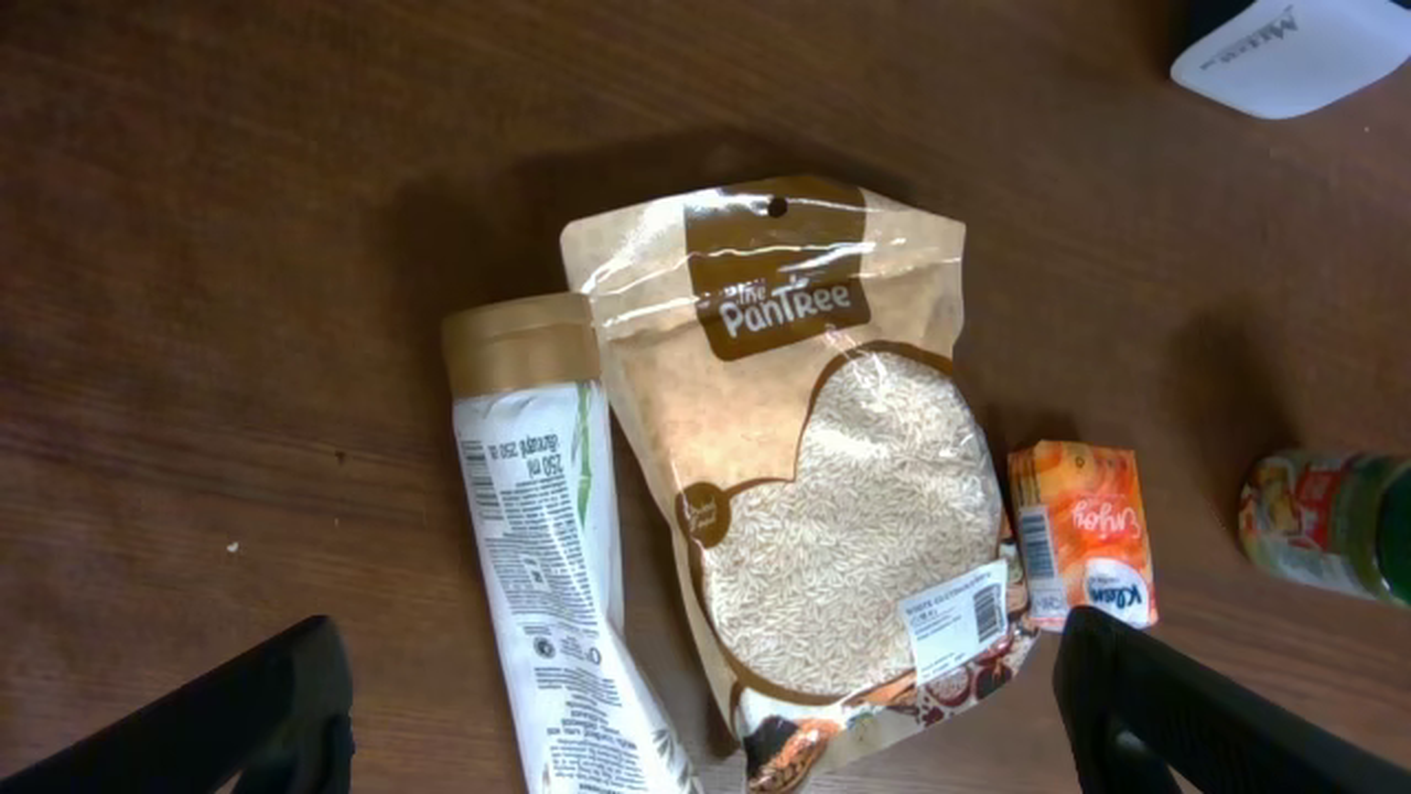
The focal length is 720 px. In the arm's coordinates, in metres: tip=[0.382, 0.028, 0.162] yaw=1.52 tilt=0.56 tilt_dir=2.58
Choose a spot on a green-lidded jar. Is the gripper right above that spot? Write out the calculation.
Green-lidded jar: at (1326, 503)
Where the gripper would land: (581, 520)
Offset right in the picture ≈ 0.341 m
Offset up in the picture ≈ -0.005 m, after correcting for the viewing angle (in raw pixels, the point is above the landing spot)
Picture right, in the arm's axes = (cos(yaw), sin(yaw)) = (cos(1.52), sin(1.52)) = (0.051, 0.999)
Picture up, in the arm's axes = (-sin(yaw), cos(yaw)) = (-0.999, 0.051)
Move = offset right · picture right + offset up · picture up = 0.341 · (0.051, 0.999) + (-0.005) · (-0.999, 0.051) = (0.022, 0.340) m
New position = tip + move = (0.382, 0.028) + (0.022, 0.340) = (0.404, 0.368) m
Distance to move = √(0.022² + 0.340²) = 0.341 m
Lined up (within 0.02 m)? 0.341 ≥ 0.02, so no
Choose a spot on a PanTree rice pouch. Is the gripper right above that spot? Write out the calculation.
PanTree rice pouch: at (772, 287)
Where the gripper would land: (581, 520)
Offset right in the picture ≈ 0.076 m
Offset up in the picture ≈ 0.081 m
Picture right, in the arm's axes = (cos(yaw), sin(yaw)) = (cos(1.52), sin(1.52)) = (0.051, 0.999)
Picture up, in the arm's axes = (-sin(yaw), cos(yaw)) = (-0.999, 0.051)
Move = offset right · picture right + offset up · picture up = 0.076 · (0.051, 0.999) + 0.081 · (-0.999, 0.051) = (-0.077, 0.080) m
New position = tip + move = (0.382, 0.028) + (-0.077, 0.080) = (0.305, 0.108) m
Distance to move = √((-0.077)² + 0.080²) = 0.111 m
Lined up (within 0.02 m)? 0.111 ≥ 0.02, so no
